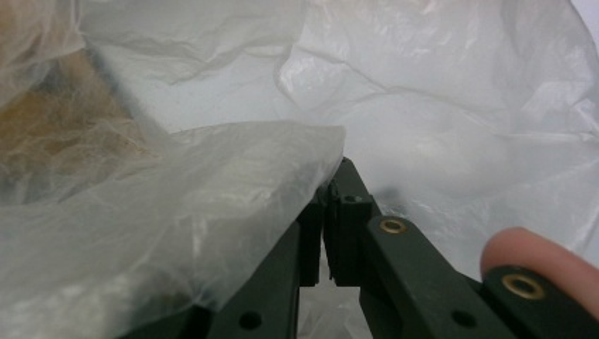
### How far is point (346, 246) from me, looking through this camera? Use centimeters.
7.9

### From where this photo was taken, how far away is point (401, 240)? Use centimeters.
6.8

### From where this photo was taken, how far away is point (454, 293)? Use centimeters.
5.3

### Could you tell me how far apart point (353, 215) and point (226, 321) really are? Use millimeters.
40

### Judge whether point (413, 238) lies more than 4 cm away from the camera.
Yes.

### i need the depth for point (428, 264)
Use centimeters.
6.1

